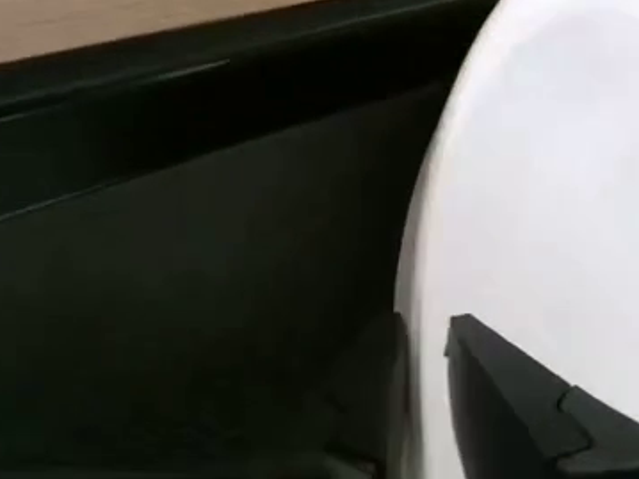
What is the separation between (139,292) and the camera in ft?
0.422

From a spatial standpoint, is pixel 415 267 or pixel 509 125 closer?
pixel 415 267

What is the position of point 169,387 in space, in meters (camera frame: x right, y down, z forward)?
(-0.031, 0.032, 0.127)

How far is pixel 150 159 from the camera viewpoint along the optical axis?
133 millimetres

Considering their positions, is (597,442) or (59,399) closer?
(597,442)

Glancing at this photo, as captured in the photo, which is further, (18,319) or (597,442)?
(18,319)

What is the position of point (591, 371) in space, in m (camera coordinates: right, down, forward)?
(0.075, 0.036, 0.152)

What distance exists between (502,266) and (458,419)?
59mm

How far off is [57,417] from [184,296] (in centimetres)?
3.4

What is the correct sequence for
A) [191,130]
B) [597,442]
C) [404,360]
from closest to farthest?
[597,442], [404,360], [191,130]

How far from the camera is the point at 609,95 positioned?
16.2 centimetres

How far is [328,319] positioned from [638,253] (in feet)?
0.315

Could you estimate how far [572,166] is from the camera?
156 millimetres

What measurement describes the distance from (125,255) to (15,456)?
43mm

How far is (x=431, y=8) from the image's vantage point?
0.149 m

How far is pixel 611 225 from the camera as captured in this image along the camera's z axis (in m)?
0.161

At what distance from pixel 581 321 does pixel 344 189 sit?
74 millimetres

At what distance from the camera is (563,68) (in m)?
0.151

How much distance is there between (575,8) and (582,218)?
0.056 m

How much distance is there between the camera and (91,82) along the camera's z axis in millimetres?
113

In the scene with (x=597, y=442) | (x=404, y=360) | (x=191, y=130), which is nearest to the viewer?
(x=597, y=442)

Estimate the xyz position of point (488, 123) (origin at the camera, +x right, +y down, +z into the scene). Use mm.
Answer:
(41, -28, 138)

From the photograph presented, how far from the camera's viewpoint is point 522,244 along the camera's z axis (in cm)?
14.6
